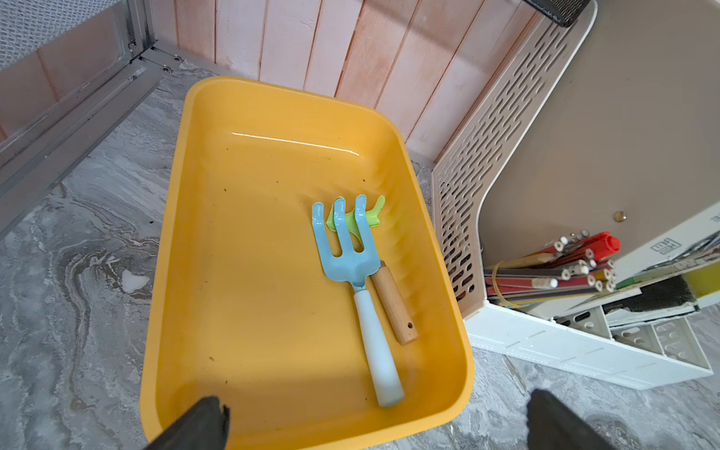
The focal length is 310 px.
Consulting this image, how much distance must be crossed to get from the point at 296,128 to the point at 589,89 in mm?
316

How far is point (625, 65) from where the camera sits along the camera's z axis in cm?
23.4

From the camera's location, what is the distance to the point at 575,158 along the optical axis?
0.873ft

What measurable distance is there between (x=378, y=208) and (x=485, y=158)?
139 millimetres

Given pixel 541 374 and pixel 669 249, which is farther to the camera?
pixel 541 374

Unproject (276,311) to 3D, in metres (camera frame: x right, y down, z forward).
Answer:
(-0.080, 0.079, 0.307)

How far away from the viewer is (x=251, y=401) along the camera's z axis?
26.2 cm

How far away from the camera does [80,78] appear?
0.41 meters

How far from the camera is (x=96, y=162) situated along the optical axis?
0.33 meters

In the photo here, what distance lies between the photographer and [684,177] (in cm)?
19.3

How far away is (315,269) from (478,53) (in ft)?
1.15

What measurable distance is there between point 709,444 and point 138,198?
0.76 metres

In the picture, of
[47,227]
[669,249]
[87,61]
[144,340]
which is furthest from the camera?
[87,61]

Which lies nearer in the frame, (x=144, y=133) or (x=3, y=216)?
(x=3, y=216)

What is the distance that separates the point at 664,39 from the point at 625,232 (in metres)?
0.13

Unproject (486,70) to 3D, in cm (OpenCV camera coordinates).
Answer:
(18.1, -20.6, 44.3)

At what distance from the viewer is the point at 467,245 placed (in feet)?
1.14

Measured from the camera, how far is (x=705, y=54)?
0.19 meters

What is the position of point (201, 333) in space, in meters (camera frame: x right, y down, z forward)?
(-0.135, 0.088, 0.277)

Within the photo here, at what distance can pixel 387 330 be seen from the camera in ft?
1.09

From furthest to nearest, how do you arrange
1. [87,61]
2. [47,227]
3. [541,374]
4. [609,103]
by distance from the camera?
[87,61], [541,374], [47,227], [609,103]

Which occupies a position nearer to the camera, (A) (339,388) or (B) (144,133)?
(A) (339,388)

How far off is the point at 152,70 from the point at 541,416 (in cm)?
54.7
